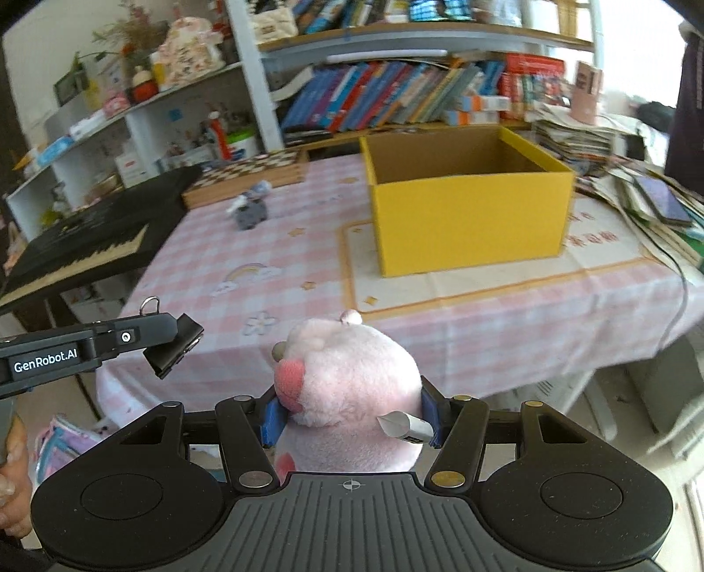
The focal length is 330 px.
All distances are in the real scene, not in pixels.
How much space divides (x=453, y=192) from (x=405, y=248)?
3.22 inches

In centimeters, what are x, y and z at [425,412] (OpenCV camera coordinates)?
(2.5, 3.7, 10.7)

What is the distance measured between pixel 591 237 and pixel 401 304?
315 millimetres

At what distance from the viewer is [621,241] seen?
0.365m

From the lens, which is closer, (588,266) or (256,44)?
(588,266)

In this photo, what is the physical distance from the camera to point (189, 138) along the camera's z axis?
86.0 centimetres

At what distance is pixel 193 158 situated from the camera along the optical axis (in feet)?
2.796

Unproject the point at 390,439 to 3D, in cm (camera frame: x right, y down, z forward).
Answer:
(1.2, 4.5, 10.4)

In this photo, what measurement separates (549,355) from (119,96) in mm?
1172

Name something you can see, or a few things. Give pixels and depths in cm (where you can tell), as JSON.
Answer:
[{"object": "pink plush toy", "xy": [348, 379], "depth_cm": 10.4}, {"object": "phone", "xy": [660, 198]}, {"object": "open yellow box", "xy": [467, 207], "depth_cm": 31.7}, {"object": "chessboard", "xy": [247, 176], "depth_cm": 64.2}, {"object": "black keyboard", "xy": [84, 238], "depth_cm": 66.7}, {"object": "pink checked table", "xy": [304, 264], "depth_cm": 42.9}]

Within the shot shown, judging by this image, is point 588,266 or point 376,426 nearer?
point 376,426

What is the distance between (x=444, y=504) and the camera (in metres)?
0.049

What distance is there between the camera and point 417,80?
70.3 centimetres

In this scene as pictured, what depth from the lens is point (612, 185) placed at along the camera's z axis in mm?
447

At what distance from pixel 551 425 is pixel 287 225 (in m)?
0.506

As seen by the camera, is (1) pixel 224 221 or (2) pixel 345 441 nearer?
(2) pixel 345 441

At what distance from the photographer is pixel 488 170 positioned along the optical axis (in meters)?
0.486

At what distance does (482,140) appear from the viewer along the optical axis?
45.2 centimetres
